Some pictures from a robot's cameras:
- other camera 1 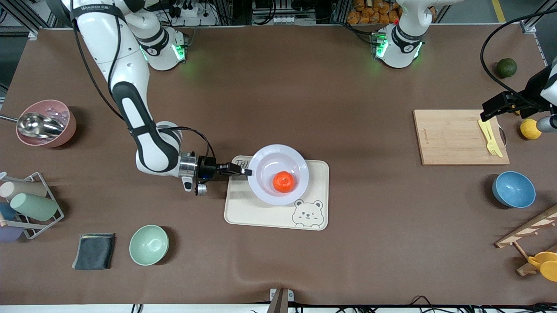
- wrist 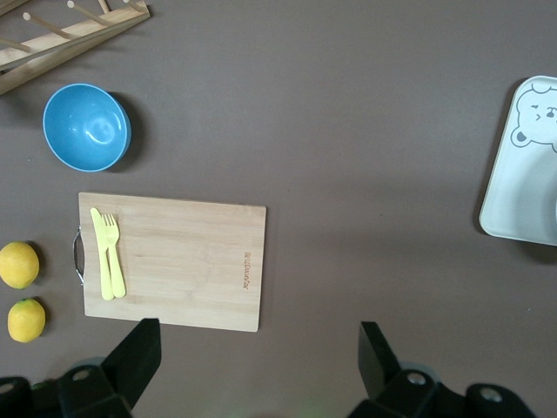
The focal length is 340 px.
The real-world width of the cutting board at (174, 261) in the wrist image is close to 0.325 m.
